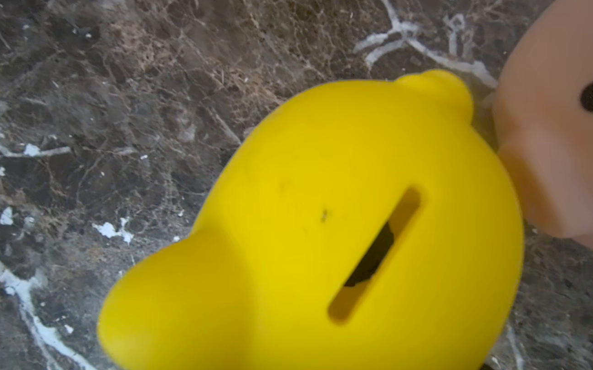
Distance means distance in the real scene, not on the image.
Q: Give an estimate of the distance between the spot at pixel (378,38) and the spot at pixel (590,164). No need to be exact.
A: My estimate is 115 mm.
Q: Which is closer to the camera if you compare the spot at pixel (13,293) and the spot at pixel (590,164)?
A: I'd say the spot at pixel (590,164).
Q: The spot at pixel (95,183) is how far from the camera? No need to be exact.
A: Close to 184 mm.
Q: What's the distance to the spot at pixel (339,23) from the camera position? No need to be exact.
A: The camera is 171 mm from the spot at pixel (339,23).
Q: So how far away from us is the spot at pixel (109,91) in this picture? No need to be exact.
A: About 187 mm.
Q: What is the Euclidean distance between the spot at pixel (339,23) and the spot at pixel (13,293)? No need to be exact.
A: About 236 mm apart.
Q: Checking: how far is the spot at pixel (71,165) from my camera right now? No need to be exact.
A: Its depth is about 187 mm.
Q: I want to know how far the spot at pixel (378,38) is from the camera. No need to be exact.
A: The camera is 168 mm from the spot at pixel (378,38).
